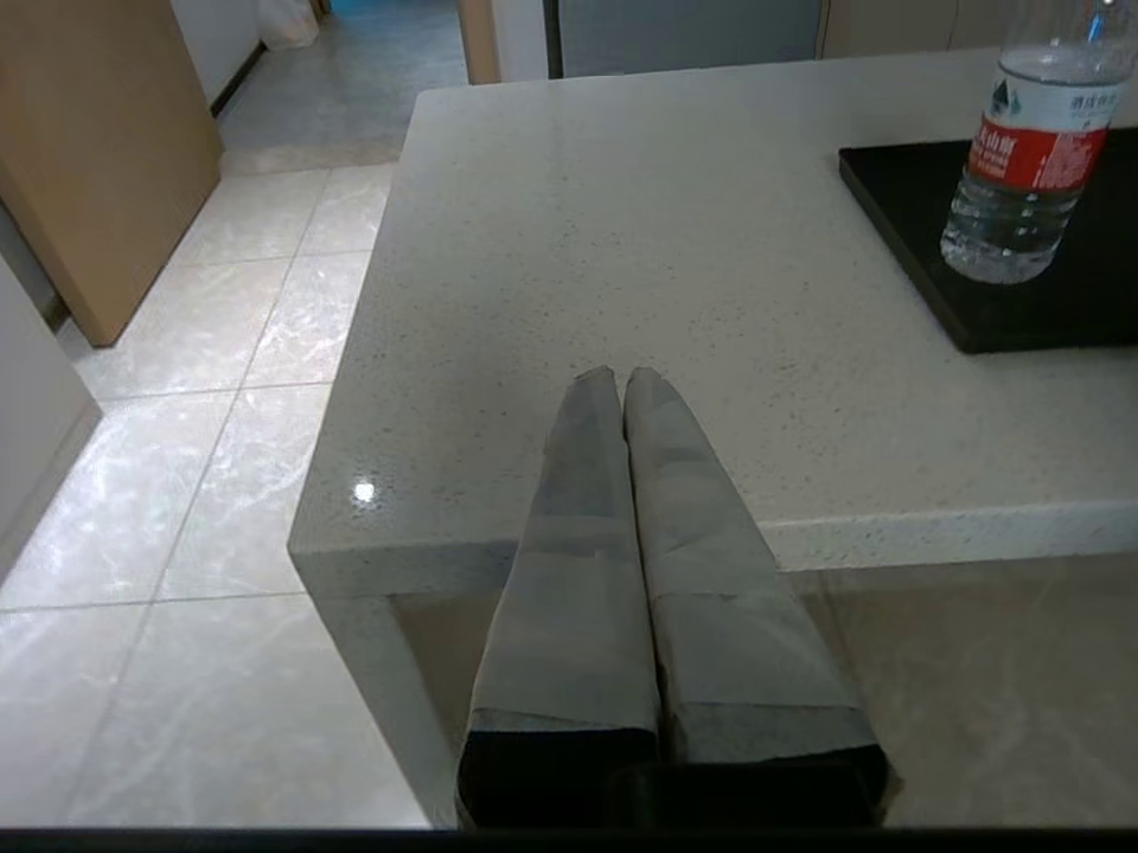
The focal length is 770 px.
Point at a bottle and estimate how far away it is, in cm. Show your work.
Pixel: (1076, 39)
Edges: (983, 113), (1098, 151)
Size in pixels = sqrt((1098 - 983)^2 + (151 - 113)^2) = 121 px
Real size: about 6.4 cm
Distance from the camera = focal length * real size / size in pixels = 770 * 6.4 / 121 = 40.7 cm
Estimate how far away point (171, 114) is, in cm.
249.9
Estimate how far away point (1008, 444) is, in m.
0.392
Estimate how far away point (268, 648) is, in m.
1.328
